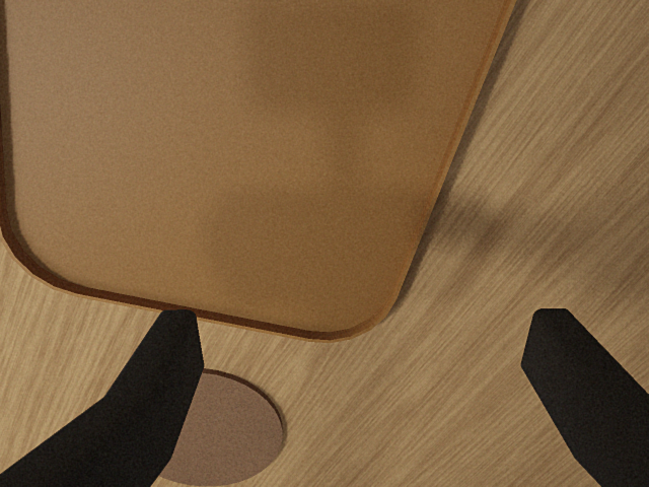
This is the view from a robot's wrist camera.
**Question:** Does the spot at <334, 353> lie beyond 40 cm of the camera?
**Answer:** No.

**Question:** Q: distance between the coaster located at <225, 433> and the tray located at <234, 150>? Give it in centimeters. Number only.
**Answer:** 18.4

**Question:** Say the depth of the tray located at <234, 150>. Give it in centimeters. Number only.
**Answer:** 19.9

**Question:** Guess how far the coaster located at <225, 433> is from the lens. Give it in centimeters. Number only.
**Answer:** 28.0

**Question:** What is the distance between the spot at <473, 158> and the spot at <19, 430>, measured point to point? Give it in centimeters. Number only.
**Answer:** 31.8

